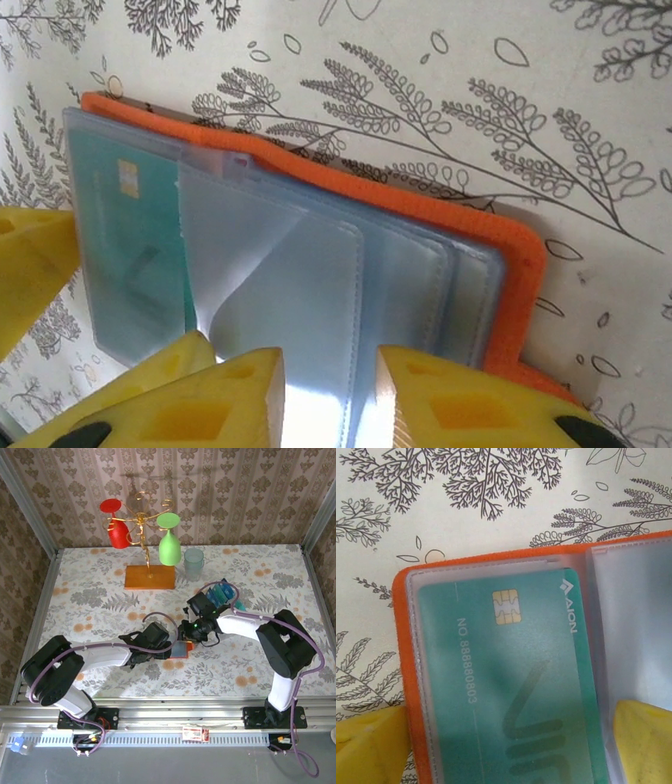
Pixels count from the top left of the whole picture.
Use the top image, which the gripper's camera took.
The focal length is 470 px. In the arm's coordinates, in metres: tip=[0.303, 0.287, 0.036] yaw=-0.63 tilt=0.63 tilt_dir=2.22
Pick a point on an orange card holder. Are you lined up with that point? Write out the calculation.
Orange card holder: at (511, 251)
Where the gripper would land if lowered vertically: (361, 339)
Offset right in the picture ≈ 0.028 m
Offset up in the picture ≈ 0.024 m
Picture right, in the arm's axes = (cos(yaw), sin(yaw)) = (cos(-0.63), sin(-0.63)) = (0.808, -0.589)
Picture up, in the arm's axes = (-sin(yaw), cos(yaw)) = (0.589, 0.808)
Move = offset right × picture right + offset up × picture up = 0.028 × (0.808, -0.589) + 0.024 × (0.589, 0.808) = (0.037, 0.003) m
New position = tip + move = (0.303, 0.287) + (0.037, 0.003) = (0.340, 0.290) m
Distance to move = √(0.037² + 0.003²) = 0.037 m
Lined up (within 0.02 m)? 0.037 ≥ 0.02, so no
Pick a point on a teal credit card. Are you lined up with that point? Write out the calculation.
Teal credit card: at (135, 227)
Where the gripper would land if lowered vertically: (361, 339)
Offset right in the picture ≈ -0.077 m
Offset up in the picture ≈ 0.013 m
Picture right, in the arm's axes = (cos(yaw), sin(yaw)) = (cos(-0.63), sin(-0.63)) = (0.808, -0.589)
Picture up, in the arm's axes = (-sin(yaw), cos(yaw)) = (0.589, 0.808)
Move = offset right × picture right + offset up × picture up = -0.077 × (0.808, -0.589) + 0.013 × (0.589, 0.808) = (-0.055, 0.056) m
New position = tip + move = (0.303, 0.287) + (-0.055, 0.056) = (0.248, 0.343) m
Distance to move = √((-0.055)² + 0.056²) = 0.078 m
Lined up (within 0.02 m)? 0.078 ≥ 0.02, so no
